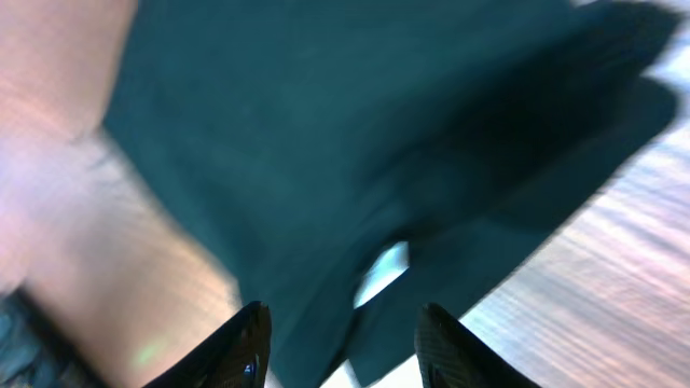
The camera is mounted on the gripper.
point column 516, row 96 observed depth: 14.5 cm
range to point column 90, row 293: 31.9 cm
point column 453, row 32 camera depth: 15.2 cm
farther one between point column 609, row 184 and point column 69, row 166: point column 69, row 166
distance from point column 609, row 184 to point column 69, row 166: 38.2 cm
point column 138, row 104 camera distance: 25.1 cm
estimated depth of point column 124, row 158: 26.7 cm
